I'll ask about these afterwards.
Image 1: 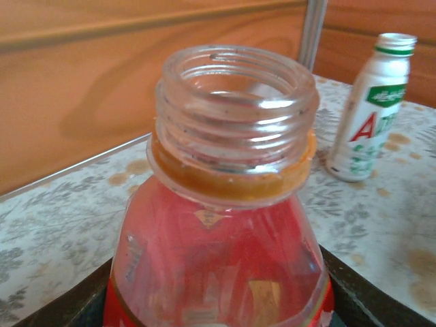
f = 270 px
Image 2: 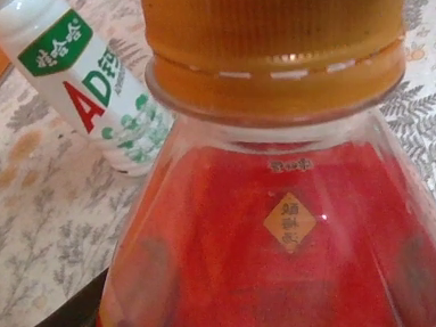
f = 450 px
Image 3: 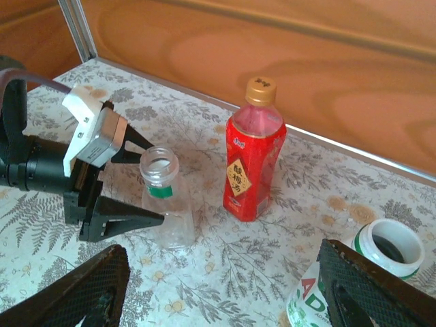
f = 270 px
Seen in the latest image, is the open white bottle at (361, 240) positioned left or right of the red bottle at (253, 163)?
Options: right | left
right
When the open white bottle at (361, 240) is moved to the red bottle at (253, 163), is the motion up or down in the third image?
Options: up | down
up
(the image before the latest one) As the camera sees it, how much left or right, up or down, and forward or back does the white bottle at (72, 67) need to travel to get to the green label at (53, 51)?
left: 0.7cm / up: 1.0cm / back: 1.0cm
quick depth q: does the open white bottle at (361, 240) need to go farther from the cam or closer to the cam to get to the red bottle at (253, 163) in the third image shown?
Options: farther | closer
farther
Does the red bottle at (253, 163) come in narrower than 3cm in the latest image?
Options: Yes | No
No
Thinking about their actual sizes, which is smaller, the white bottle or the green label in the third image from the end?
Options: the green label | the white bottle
the green label
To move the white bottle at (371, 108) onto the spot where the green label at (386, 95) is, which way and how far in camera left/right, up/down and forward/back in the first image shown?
right: 1.1cm / up: 1.3cm / back: 1.3cm
